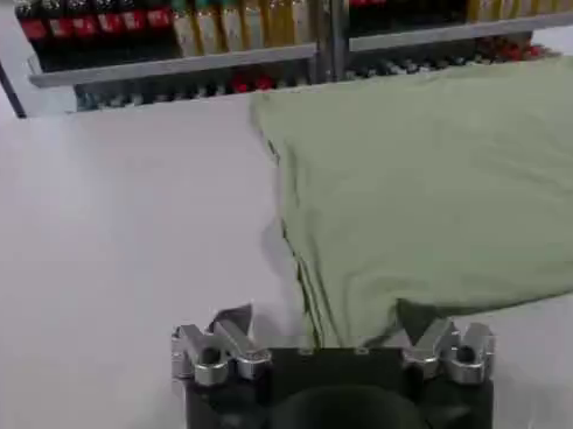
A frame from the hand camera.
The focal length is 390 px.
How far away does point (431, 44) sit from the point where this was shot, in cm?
150.3
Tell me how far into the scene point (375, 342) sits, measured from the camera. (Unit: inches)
8.3
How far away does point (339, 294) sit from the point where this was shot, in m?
0.241
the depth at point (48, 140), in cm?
52.1
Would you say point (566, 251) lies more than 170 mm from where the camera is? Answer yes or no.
yes
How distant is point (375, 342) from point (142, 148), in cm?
37.3
